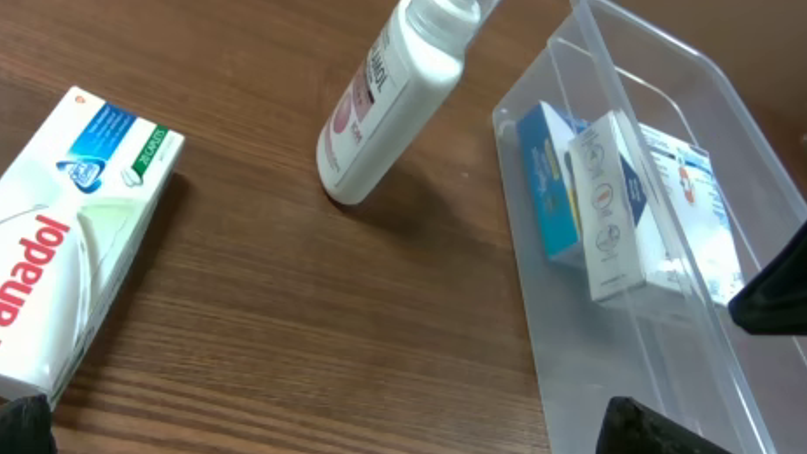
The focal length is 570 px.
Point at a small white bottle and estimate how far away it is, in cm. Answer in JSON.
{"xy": [407, 75], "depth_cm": 23.3}
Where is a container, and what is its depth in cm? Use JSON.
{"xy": [776, 395], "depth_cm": 28.9}
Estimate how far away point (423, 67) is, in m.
0.23
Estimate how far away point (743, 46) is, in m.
0.65
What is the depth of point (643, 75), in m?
0.38
